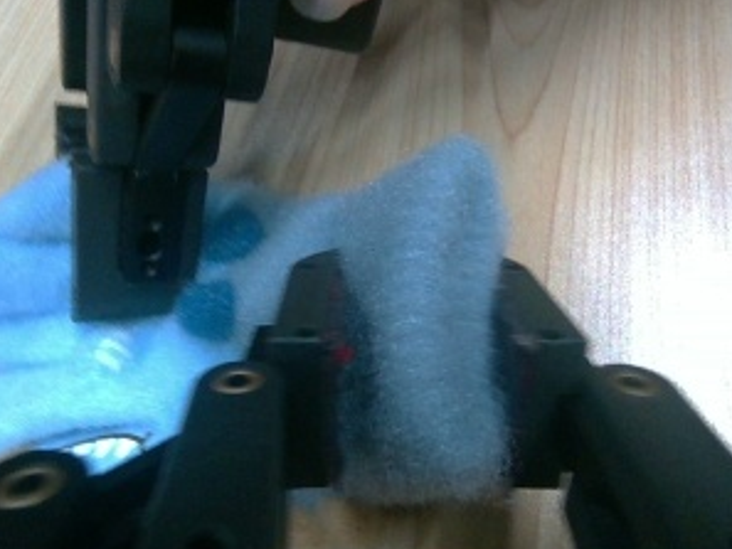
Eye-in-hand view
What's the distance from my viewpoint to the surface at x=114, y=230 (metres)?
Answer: The surface at x=114, y=230 sits about 0.101 m away.
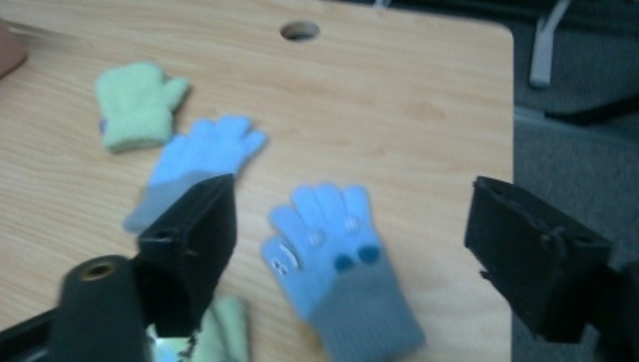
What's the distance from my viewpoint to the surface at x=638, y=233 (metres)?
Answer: The surface at x=638, y=233 sits about 0.884 m away.
